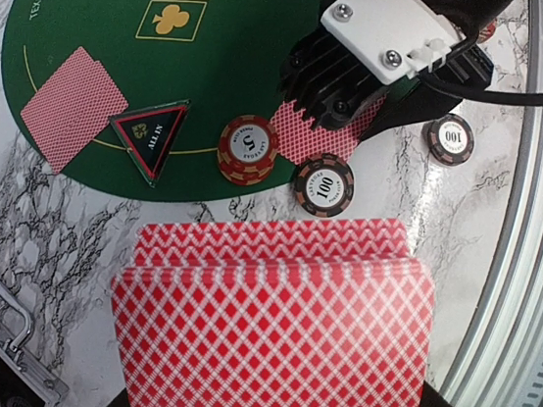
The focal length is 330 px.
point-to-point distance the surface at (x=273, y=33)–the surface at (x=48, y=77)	21.3 cm
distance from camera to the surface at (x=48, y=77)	24.8 cm
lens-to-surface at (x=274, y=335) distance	5.7 cm
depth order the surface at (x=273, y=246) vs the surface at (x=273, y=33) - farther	The surface at (x=273, y=33)
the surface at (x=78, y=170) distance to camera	23.9 cm
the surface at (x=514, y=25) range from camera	24.0 cm
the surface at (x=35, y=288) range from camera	23.4 cm
